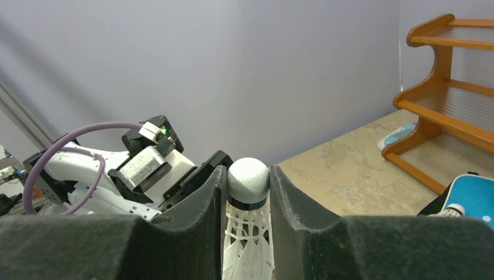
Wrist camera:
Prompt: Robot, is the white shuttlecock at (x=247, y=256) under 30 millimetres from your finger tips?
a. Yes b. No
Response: b

